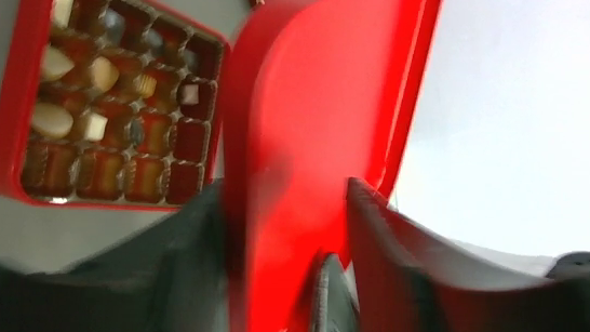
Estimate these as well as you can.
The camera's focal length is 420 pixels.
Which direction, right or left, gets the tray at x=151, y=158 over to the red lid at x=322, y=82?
right
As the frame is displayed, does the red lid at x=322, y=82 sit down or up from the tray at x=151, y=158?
up
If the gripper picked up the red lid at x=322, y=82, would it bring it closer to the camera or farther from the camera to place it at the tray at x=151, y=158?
farther
